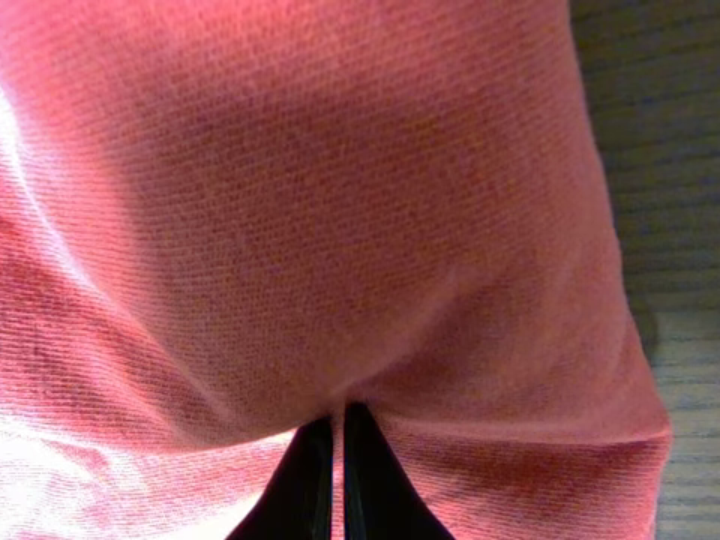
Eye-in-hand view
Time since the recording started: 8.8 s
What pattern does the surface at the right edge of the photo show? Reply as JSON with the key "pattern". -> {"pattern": "thin, roughly horizontal lines"}
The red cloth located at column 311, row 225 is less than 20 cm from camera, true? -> yes
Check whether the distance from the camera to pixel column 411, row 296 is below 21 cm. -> yes
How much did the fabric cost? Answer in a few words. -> Can't tell from the photo.
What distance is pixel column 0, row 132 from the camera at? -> 9.5 cm
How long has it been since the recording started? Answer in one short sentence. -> It has been 8.8 s since the recording started.
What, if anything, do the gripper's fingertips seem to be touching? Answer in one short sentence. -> The fingertips appear to be at a fold of the reddish fabric.
